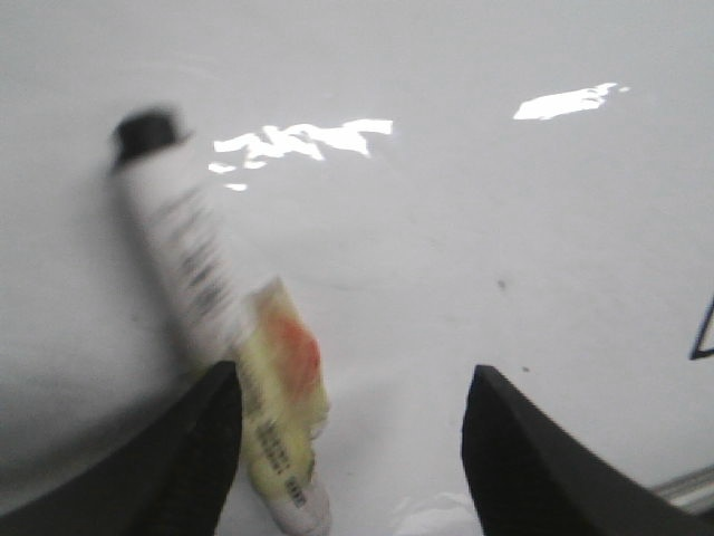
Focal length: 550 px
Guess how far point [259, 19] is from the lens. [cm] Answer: 13.5
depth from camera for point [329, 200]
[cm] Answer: 15.2
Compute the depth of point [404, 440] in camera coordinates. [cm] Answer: 18.1
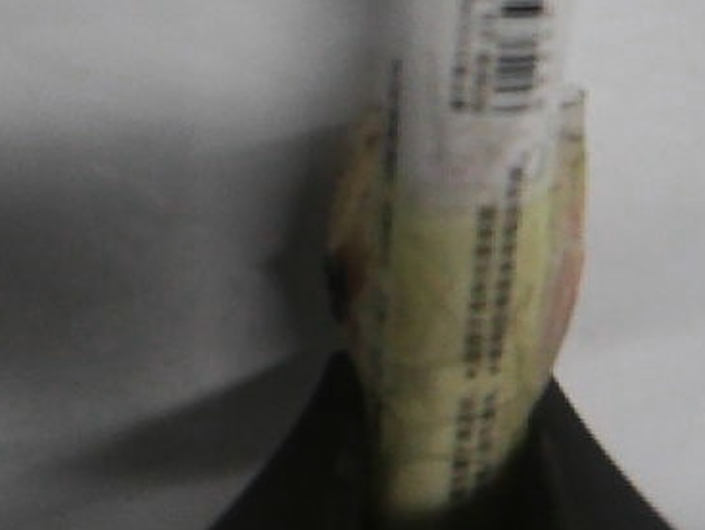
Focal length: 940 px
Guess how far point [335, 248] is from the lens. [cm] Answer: 10.0
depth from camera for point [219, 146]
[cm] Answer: 11.3
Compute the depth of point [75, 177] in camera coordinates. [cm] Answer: 11.4
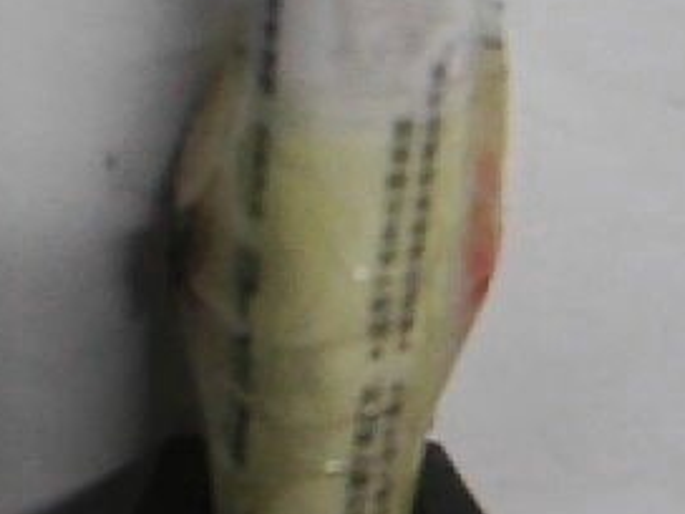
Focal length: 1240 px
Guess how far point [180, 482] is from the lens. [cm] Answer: 10.3
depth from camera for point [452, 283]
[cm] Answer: 9.0
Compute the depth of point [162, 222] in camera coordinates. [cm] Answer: 10.4
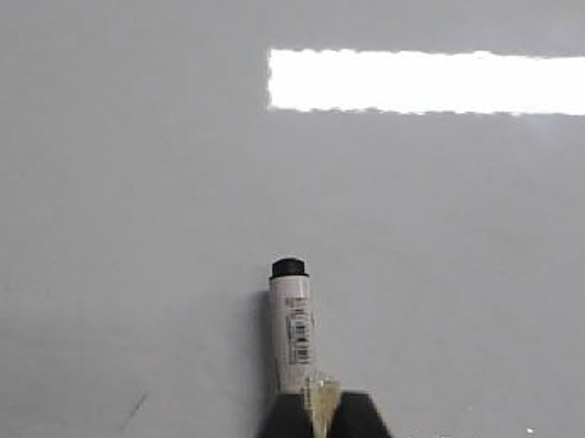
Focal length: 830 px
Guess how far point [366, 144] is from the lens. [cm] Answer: 36.5
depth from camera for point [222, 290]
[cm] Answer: 34.2
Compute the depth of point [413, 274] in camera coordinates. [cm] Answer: 35.1
